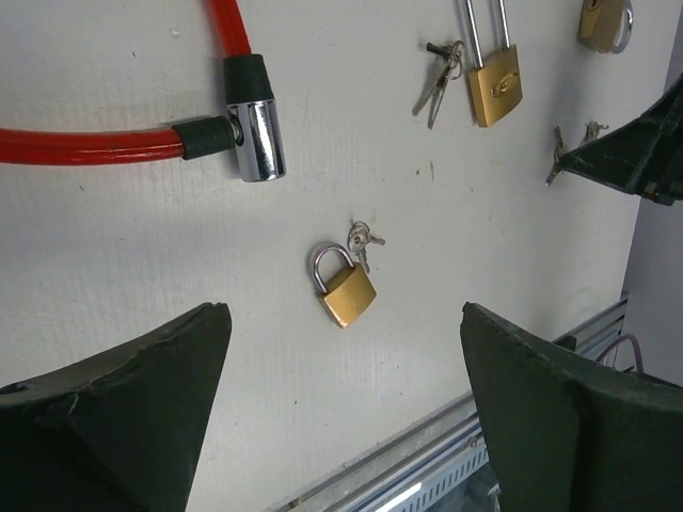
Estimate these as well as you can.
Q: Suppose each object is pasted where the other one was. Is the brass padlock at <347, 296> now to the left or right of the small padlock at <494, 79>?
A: Right.
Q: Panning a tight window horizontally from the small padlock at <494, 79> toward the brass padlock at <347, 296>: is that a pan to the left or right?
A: Left.
